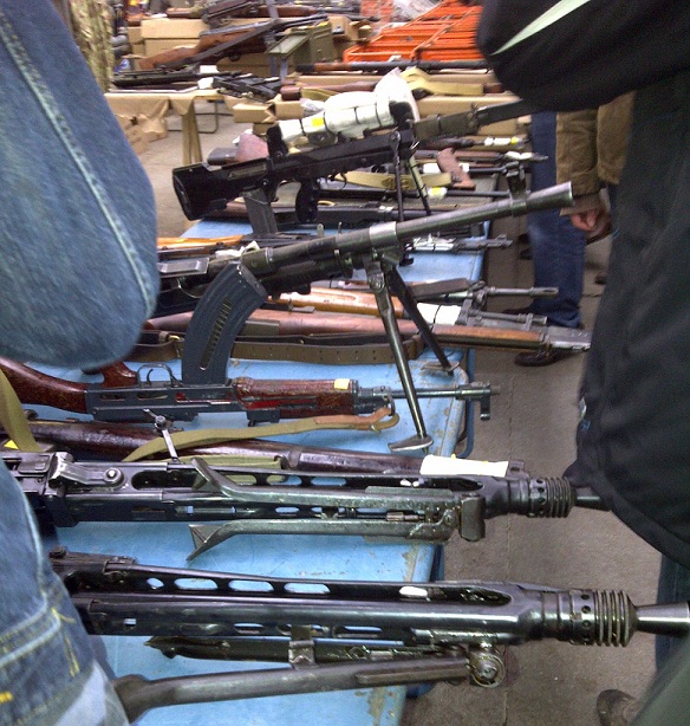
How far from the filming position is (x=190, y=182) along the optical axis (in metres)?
2.51

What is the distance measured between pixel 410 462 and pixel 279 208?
1653mm

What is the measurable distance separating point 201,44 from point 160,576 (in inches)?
178

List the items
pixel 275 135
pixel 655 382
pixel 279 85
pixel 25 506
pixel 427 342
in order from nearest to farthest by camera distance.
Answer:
pixel 25 506 → pixel 655 382 → pixel 427 342 → pixel 275 135 → pixel 279 85

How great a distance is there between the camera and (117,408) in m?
1.62

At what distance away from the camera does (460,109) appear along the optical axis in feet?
10.7

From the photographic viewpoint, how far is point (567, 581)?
7.11 ft

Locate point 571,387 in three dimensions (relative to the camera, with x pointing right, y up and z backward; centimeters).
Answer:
(104, -11, -312)

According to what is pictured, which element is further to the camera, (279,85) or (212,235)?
(279,85)

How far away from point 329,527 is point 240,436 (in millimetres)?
379

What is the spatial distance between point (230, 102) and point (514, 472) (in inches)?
122

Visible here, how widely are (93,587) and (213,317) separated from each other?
72 centimetres

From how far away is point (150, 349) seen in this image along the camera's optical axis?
191 centimetres

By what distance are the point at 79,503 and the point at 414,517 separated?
0.60m

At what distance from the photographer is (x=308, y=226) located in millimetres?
2732

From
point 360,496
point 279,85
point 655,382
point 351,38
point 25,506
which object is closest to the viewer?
point 25,506

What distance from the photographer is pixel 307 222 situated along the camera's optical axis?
103 inches

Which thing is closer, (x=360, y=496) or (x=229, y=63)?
(x=360, y=496)

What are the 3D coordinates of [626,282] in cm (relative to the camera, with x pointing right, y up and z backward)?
(40, 12, -97)

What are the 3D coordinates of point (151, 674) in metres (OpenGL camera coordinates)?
(-0.29, -0.47, -1.03)

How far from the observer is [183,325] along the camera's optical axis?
2.01 meters

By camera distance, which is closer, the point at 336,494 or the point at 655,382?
the point at 655,382

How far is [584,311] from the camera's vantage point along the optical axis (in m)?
3.66
